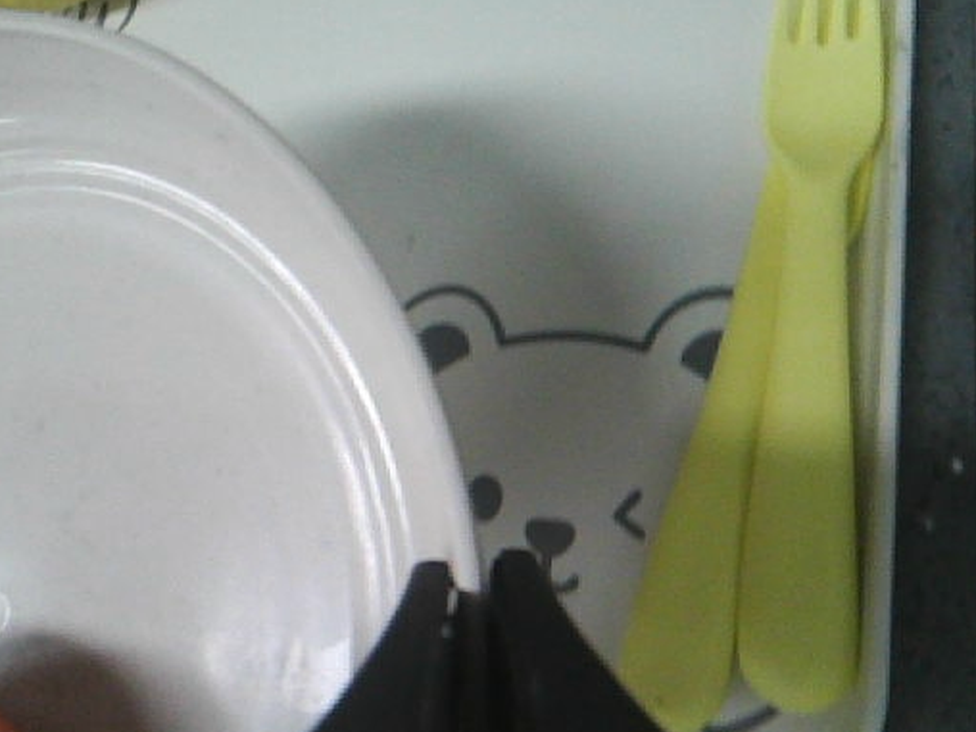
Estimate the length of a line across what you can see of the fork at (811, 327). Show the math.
Actual size ~ 15.1 cm
Opposite edges: (793, 709), (827, 1)
Size in the image = sqrt((827 - 793)**2 + (709 - 1)**2) = 709 px
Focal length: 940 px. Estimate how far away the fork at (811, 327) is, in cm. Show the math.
Distance = focal length * actual size / size in the image = 940 * 15.1 / 709 = 20.0 cm
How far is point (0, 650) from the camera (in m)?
0.16
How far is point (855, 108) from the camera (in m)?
0.20
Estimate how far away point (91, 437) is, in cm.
16.0
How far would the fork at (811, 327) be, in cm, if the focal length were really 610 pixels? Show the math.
Distance = focal length * actual size / size in the image = 610 * 15.1 / 709 = 13.0 cm
